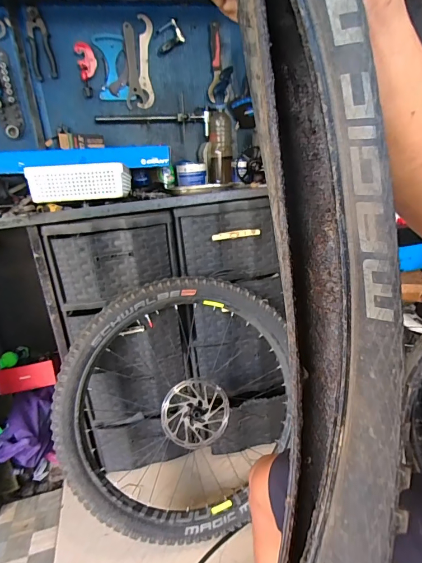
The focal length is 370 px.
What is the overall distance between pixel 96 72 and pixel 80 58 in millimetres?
56

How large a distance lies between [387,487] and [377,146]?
0.610 ft

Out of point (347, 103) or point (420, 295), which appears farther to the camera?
point (420, 295)

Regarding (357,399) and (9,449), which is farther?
(9,449)

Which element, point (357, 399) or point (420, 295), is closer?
point (357, 399)

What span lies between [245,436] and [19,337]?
884mm

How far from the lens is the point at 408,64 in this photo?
0.805 ft

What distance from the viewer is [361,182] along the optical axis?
21.1cm

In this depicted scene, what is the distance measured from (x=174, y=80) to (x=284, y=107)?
114.4 centimetres

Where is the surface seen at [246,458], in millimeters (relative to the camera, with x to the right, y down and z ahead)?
(113, 562, 1157)

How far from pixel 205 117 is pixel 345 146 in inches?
47.38

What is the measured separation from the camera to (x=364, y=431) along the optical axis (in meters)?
0.202

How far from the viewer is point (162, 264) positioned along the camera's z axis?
1016 mm

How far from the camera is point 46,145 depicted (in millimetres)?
1130

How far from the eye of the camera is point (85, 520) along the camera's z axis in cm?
103.1

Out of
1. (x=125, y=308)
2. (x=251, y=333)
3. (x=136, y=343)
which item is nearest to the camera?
(x=125, y=308)

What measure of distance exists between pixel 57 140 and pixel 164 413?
2.817 ft

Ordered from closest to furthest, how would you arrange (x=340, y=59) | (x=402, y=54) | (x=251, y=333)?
(x=340, y=59), (x=402, y=54), (x=251, y=333)

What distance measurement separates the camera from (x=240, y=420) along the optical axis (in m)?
1.167

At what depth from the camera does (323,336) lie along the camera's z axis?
0.829 ft

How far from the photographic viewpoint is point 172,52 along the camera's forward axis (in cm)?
118.6

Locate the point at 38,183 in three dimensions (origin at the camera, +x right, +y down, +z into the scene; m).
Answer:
(-0.421, -0.239, 0.898)

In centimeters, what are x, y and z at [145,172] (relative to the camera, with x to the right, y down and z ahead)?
(-21.9, -36.6, 123.5)
